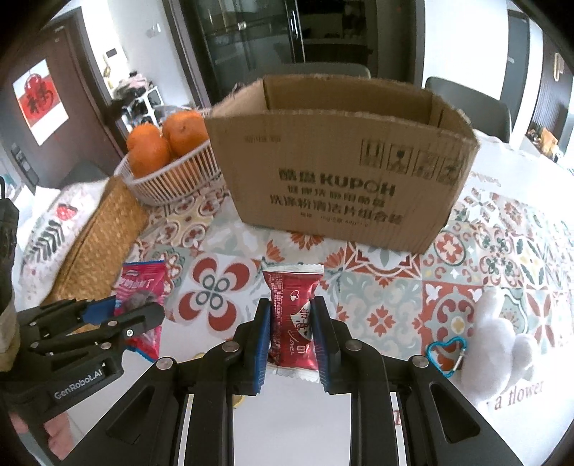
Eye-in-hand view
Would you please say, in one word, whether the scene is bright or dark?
Bright

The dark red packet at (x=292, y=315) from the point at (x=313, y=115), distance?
132 mm.

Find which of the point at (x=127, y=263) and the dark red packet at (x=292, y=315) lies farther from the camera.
The point at (x=127, y=263).

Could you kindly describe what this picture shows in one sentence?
Black robotic grippers reach over a table with a patterned cloth, which holds a cardboard box, a red packet, a white plush toy and a basket of orange fruit.

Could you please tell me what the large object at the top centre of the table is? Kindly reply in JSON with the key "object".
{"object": "cardboard box"}

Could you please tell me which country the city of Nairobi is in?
Nairobi is in Kenya.

